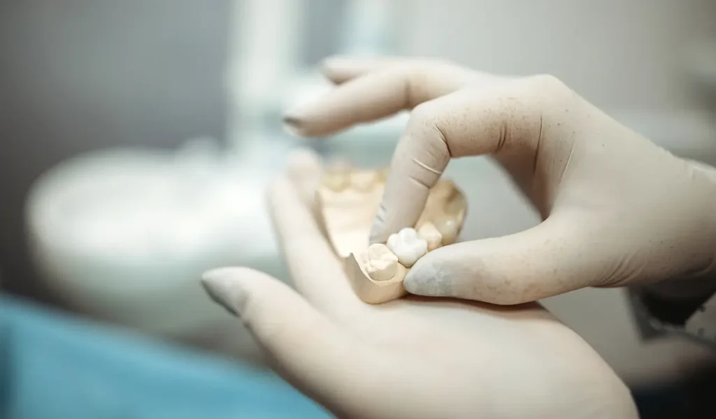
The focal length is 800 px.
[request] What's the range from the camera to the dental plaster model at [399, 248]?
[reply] about 288 millimeters
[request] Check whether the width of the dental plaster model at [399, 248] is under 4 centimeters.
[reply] no
